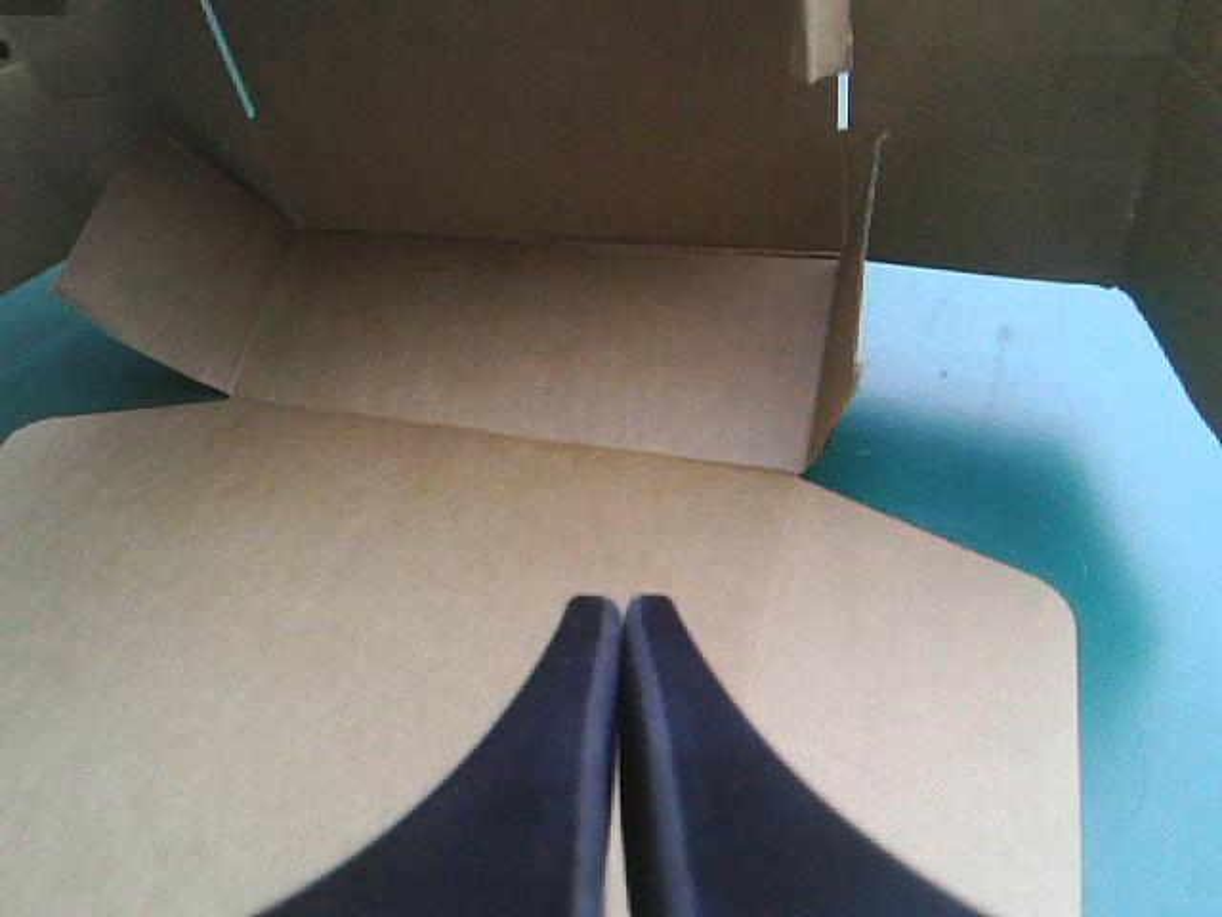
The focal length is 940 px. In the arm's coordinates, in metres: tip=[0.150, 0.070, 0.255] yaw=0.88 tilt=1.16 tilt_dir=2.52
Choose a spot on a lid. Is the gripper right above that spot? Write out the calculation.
Lid: pixel (289, 572)
Spot straight below the gripper: below the image
Offset right in the image ≈ -0.147 m
Offset up in the image ≈ 0.148 m
Image right, in the arm's axes = (cos(yaw), sin(yaw)) = (cos(0.88), sin(0.88)) = (0.637, 0.771)
Image up, in the arm's axes = (-sin(yaw), cos(yaw)) = (-0.771, 0.637)
Move = offset right × image right + offset up × image up = -0.147 × (0.637, 0.771) + 0.148 × (-0.771, 0.637) = (-0.208, -0.019) m
Target = tip + move = (0.150, 0.070) + (-0.208, -0.019) = (-0.058, 0.051) m
Distance to move = √((-0.208)² + (-0.019)²) = 0.209 m
Lined up (within 0.02 m)? 0.209 ≥ 0.02, so no
